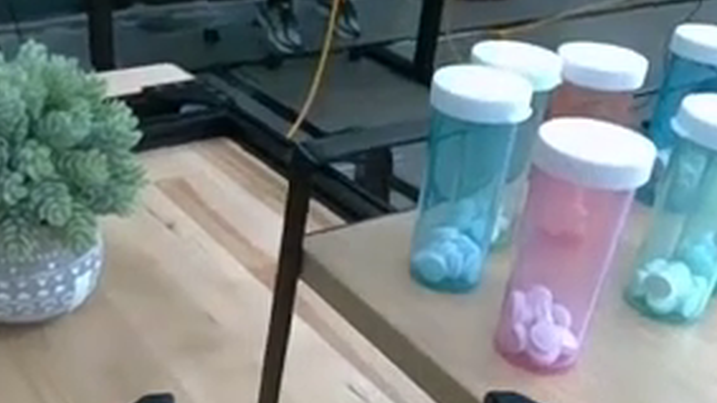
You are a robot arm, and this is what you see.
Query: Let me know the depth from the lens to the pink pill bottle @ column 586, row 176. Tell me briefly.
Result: Maybe 18.0 centimetres.
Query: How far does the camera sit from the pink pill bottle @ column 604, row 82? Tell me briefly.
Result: Depth: 24.2 centimetres.
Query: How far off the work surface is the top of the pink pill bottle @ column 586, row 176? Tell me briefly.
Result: It reaches 20.9 centimetres.
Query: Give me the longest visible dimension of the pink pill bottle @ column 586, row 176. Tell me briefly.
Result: Around 6.5 centimetres long.
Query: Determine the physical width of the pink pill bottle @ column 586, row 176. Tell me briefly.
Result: I'd estimate 2.3 centimetres.
